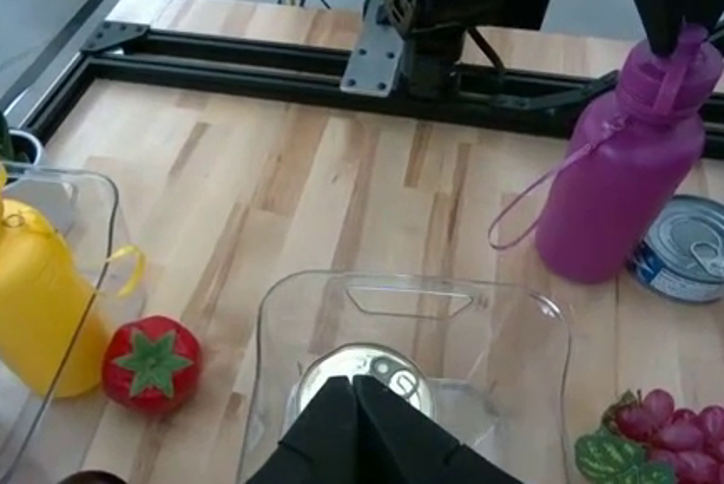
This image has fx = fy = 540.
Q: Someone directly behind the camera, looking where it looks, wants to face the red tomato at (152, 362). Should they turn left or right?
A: left
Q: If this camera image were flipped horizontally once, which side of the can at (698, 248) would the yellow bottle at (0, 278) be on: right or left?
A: right
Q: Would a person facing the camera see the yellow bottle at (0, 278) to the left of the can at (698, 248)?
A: no
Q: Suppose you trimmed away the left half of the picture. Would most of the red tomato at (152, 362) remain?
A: no
